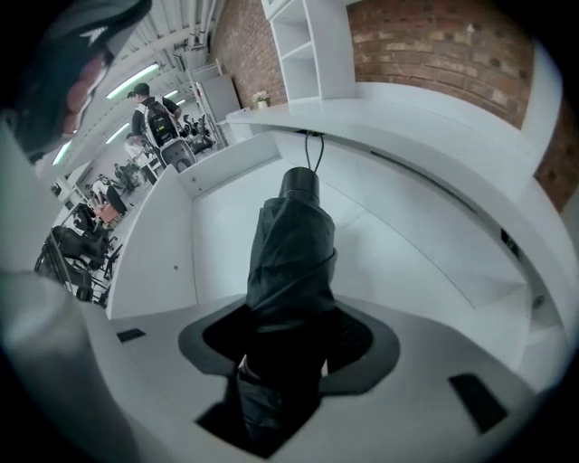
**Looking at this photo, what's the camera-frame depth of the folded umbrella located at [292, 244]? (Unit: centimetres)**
I'd say 8.0 cm.

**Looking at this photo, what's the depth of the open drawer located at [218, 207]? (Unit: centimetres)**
I'd say 26.8 cm.

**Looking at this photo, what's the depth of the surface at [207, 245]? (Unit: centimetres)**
I'd say 20.7 cm.

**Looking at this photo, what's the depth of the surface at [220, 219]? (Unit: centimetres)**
I'd say 24.3 cm.

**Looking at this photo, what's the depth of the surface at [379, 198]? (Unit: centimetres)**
I'd say 15.2 cm.

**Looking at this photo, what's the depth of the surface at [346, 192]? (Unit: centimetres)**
I'd say 20.3 cm.

